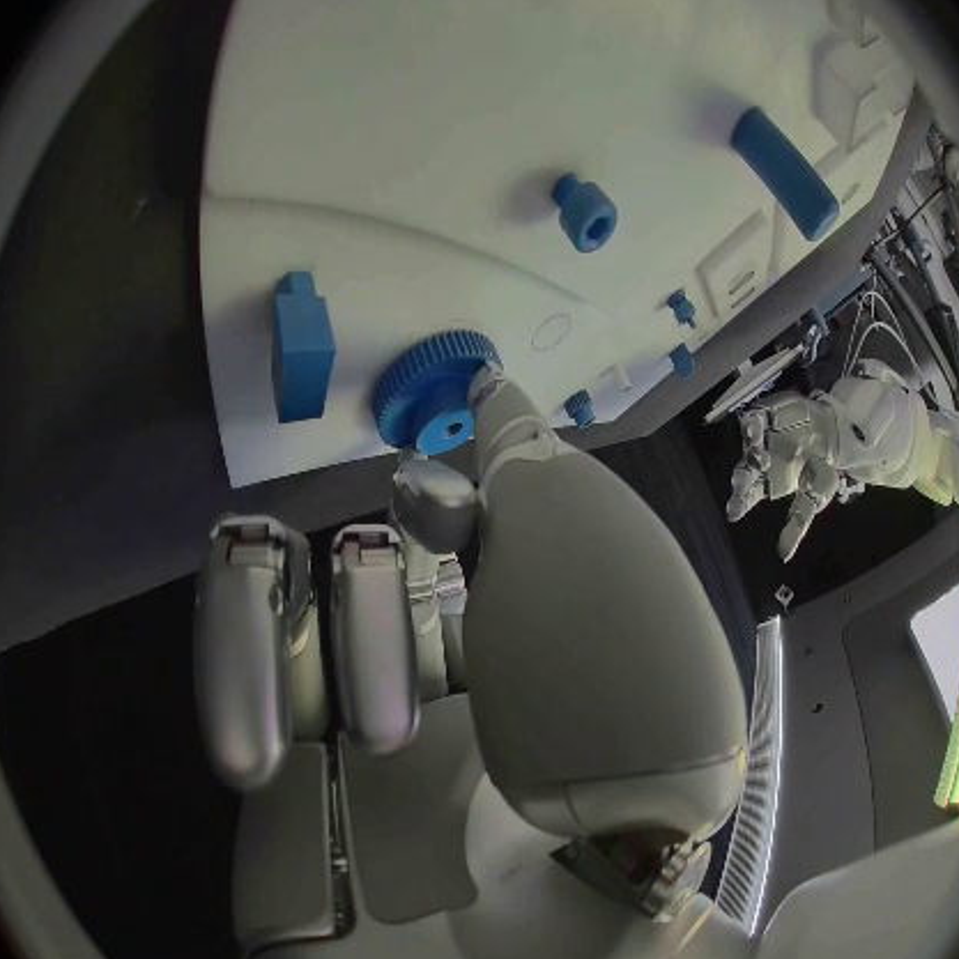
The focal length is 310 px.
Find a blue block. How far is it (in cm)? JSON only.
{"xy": [302, 341], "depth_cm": 5.7}
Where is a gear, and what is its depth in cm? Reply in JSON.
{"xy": [431, 387], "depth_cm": 11.9}
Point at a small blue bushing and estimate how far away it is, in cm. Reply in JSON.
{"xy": [582, 210], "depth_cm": 6.0}
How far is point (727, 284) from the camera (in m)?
0.158
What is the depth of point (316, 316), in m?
0.061
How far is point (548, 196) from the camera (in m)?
0.074
